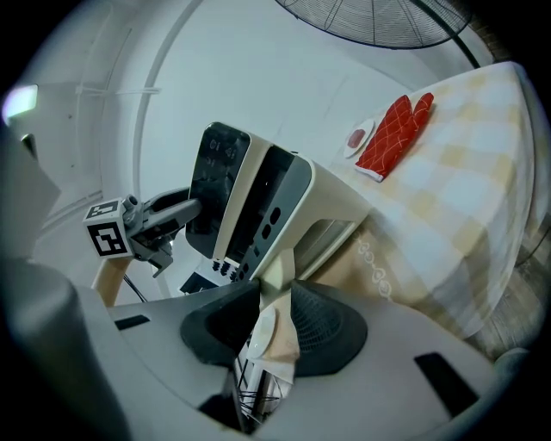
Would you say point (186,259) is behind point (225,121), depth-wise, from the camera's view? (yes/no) Yes
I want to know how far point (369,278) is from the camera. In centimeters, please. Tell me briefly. 12.9 cm, roughly.
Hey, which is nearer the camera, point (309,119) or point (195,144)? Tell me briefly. Should be point (309,119).
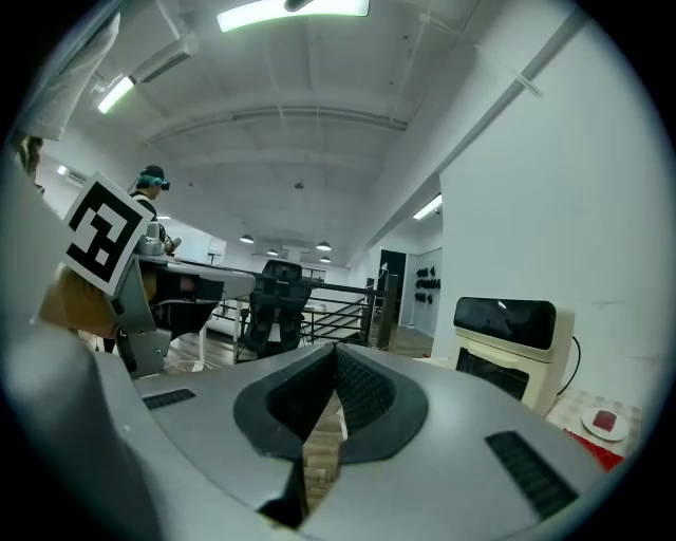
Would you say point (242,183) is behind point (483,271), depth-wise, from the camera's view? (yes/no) Yes
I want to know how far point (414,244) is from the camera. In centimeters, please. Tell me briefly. 416.2 cm, roughly.
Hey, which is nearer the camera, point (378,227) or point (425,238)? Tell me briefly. Should be point (378,227).
